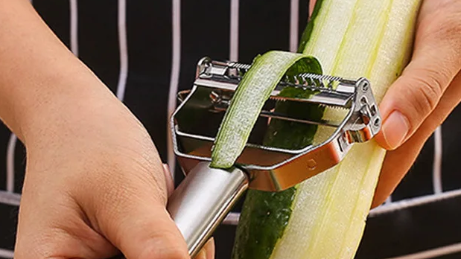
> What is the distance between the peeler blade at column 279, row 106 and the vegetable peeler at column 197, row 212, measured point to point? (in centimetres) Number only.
8.5
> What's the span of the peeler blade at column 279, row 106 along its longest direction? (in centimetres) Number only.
7.8
